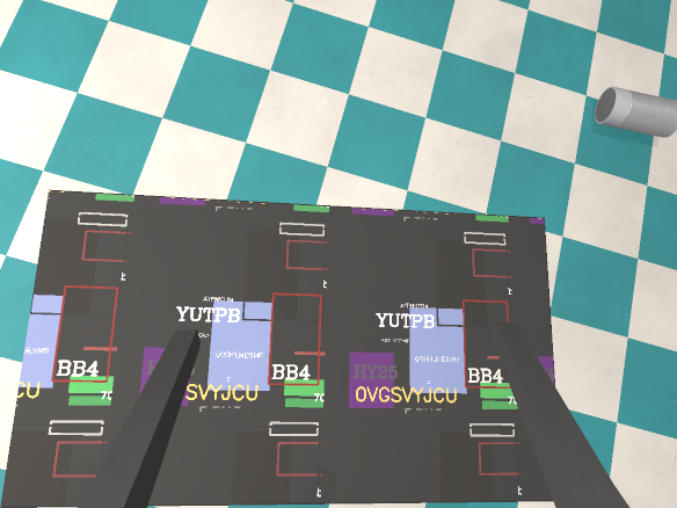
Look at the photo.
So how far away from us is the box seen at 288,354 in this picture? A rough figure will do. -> 0.22 m
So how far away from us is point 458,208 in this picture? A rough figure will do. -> 0.35 m
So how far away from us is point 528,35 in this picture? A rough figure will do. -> 0.38 m
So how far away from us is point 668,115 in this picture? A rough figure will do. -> 0.35 m
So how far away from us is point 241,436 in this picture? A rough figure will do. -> 0.21 m
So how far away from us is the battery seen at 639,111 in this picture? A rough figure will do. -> 0.35 m
